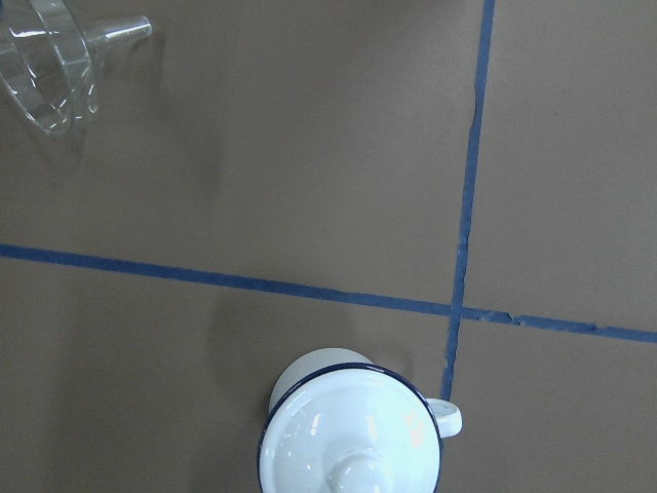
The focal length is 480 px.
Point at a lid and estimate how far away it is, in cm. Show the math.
Position in the image: (352, 430)
Endpoints: (265, 427), (436, 427)
Apparent size = 436 - 265 = 171 px
Actual size ~ 10.2 cm
Depth = focal length * actual size / apparent size = 480 * 10.2 / 171 = 28.6 cm
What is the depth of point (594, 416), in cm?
40.8
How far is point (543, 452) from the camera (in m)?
0.401
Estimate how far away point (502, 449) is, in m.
0.397
